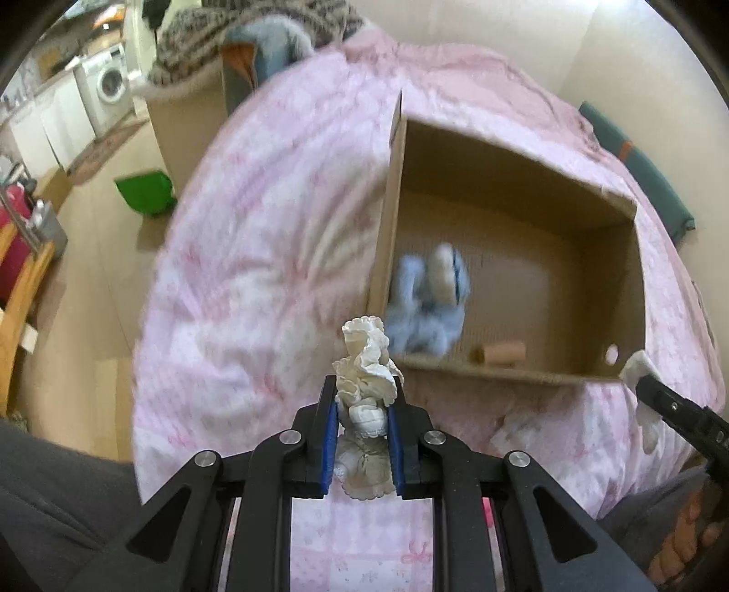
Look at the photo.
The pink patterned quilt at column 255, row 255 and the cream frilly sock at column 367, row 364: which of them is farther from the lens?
The pink patterned quilt

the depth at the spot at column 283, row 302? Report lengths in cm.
24.9 cm

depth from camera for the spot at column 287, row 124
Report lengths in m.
0.320 m

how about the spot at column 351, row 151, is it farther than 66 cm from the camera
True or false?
False

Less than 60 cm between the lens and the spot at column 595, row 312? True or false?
True

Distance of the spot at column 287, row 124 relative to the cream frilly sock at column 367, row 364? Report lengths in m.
0.368 m

